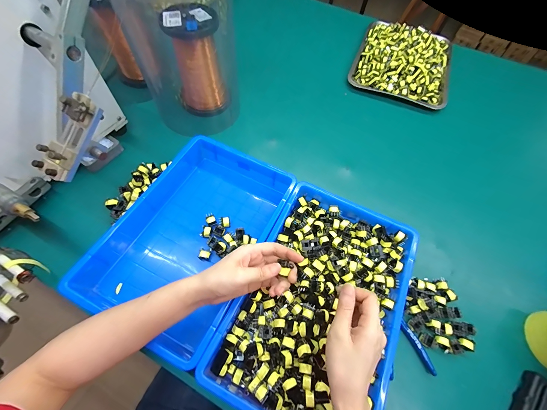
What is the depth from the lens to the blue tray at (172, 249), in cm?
45.9
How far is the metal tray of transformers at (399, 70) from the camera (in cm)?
74.5
